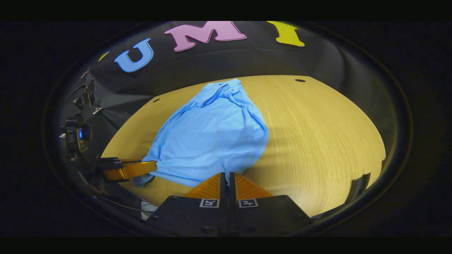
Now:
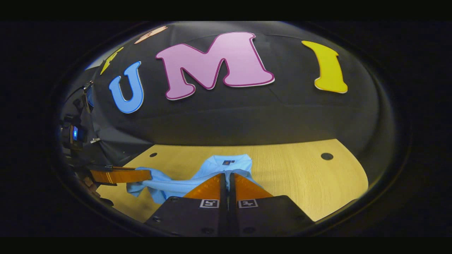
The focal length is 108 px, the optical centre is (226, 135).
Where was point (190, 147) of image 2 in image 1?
[189, 86]
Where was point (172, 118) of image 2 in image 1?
[175, 65]
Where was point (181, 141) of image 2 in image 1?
[181, 83]
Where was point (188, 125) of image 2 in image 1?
[188, 67]
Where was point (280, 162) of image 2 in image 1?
[261, 81]
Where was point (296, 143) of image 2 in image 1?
[274, 75]
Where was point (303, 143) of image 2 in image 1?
[279, 76]
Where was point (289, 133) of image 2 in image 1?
[265, 67]
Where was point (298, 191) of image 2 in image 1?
[279, 91]
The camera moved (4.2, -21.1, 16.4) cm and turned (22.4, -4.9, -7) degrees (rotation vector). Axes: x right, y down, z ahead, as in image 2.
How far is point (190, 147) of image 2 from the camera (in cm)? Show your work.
In image 1: (189, 86)
Lens distortion: too large to triangulate
Estimated depth: about 58.0 cm
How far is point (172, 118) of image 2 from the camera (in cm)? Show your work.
In image 1: (175, 65)
Lens distortion: too large to triangulate
Estimated depth: about 44.3 cm
